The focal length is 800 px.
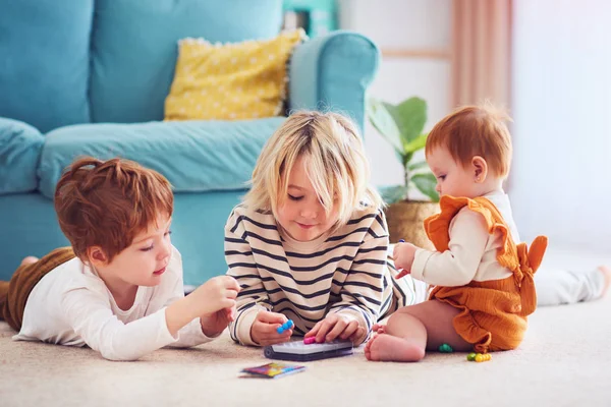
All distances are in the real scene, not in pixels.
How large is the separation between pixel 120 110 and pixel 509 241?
1.68 m

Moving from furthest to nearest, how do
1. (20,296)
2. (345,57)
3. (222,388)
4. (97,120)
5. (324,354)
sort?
1. (97,120)
2. (345,57)
3. (20,296)
4. (324,354)
5. (222,388)

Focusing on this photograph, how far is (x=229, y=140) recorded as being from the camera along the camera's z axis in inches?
85.5

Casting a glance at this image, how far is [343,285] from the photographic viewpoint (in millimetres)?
1578

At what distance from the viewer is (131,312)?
1.48 meters

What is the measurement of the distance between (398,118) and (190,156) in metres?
0.77

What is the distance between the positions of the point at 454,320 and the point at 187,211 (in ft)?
3.15

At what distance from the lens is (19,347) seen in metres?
1.50

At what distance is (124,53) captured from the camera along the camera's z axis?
8.96ft

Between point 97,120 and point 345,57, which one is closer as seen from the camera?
point 345,57

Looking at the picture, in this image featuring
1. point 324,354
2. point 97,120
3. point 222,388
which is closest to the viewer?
point 222,388

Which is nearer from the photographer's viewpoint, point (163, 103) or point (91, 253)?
point (91, 253)

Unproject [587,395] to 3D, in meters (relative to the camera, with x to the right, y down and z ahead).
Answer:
(0.39, 0.27, 1.10)

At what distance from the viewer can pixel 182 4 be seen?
9.07ft

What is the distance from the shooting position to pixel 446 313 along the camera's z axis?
57.3 inches

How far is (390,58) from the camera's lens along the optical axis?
4098mm

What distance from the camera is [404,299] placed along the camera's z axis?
180 centimetres

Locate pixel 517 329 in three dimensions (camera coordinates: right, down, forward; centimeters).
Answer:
(38, 23, 144)

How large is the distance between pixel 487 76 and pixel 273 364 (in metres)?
2.97

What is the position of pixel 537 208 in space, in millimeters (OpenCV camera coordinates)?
(1048, 21, 3598)

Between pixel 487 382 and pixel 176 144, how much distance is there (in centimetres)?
121

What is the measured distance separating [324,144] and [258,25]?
1455 millimetres

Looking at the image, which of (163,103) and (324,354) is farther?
(163,103)
